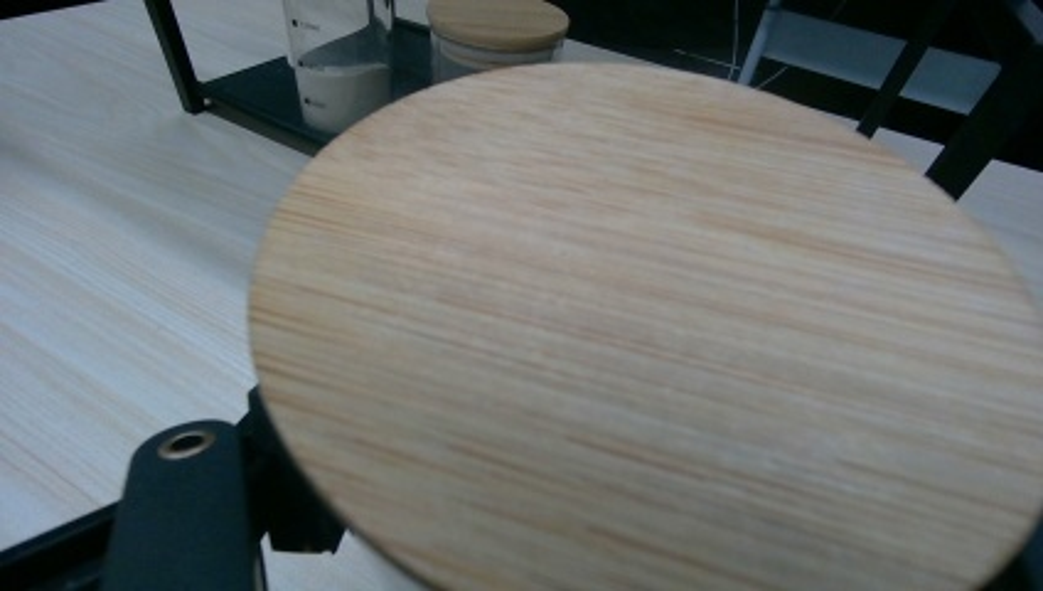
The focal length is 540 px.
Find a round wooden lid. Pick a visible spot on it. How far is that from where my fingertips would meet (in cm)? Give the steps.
Where the fingertips would meet: pixel (562, 336), depth: about 11.2 cm
Round wooden lid: pixel (500, 28), depth: about 23.5 cm
Ahead = object depth - fingertip depth = 23.5 - 11.2 = 12.3 cm
Right of the fingertips: about -1.7 cm
Down from the fingertips: about -12.7 cm
Total distance = sqrt(ahead^2 + right^2 + down^2) = sqrt(12.3^2 + (-1.7)^2 + (-12.7)^2) = 17.8 cm
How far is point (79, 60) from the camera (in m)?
0.384
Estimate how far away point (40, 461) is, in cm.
17.2
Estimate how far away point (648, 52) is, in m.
2.231
